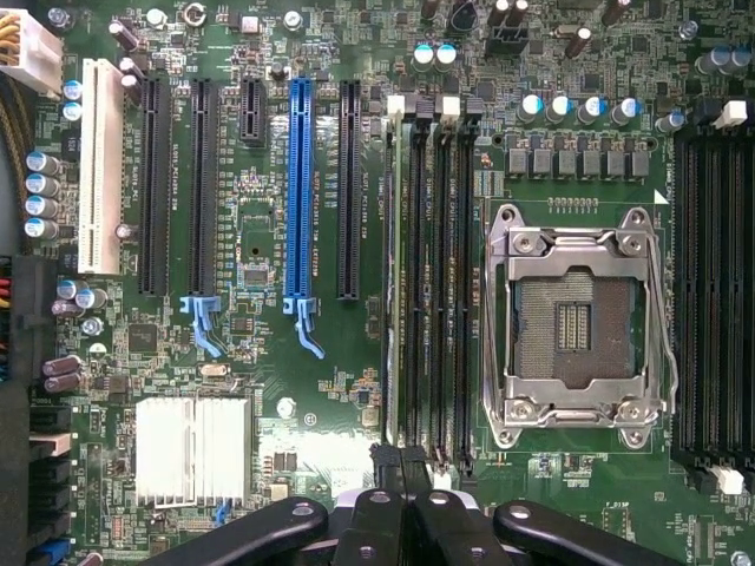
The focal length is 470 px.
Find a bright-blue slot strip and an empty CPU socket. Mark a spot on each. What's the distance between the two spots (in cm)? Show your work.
Bright-blue slot strip: at (300, 189), depth ≈ 19.4 cm
Empty CPU socket: at (578, 324), depth ≈ 19.7 cm
Offset in the image plane ≈ 13.1 cm
Depth offset = 19.7 − 19.4 = 0.3 cm
Straight-line distance = √(offset in the image plane² + depth offset²) = √(13.1² + 0.3²) = 13.1 cm
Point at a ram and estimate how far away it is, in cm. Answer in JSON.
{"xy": [396, 283], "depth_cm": 19.3}
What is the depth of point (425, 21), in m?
0.20
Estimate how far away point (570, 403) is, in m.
0.19
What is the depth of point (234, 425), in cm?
18.9
